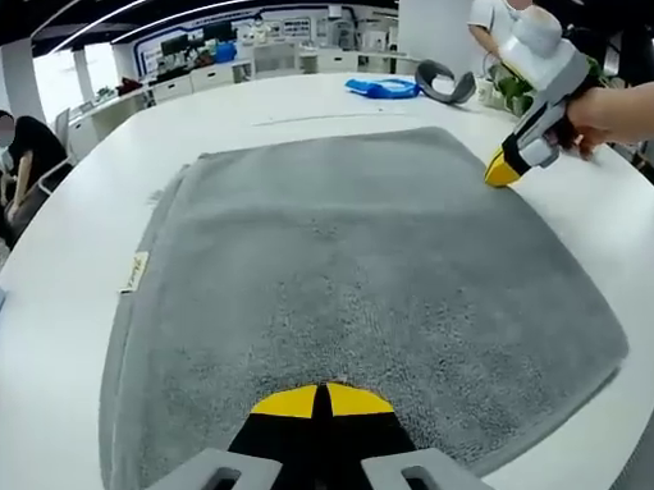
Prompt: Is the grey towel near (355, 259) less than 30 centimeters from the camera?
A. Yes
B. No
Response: A. Yes

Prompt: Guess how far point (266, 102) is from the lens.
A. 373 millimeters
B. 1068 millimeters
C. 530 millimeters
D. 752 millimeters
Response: C. 530 millimeters

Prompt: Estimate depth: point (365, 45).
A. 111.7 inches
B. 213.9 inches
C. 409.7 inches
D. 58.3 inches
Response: A. 111.7 inches

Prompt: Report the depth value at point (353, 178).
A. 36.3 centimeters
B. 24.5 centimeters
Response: B. 24.5 centimeters

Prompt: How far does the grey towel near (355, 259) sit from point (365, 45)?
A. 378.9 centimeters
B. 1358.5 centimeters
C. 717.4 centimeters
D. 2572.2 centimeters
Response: A. 378.9 centimeters

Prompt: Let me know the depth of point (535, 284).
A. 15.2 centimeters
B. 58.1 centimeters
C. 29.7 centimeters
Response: A. 15.2 centimeters

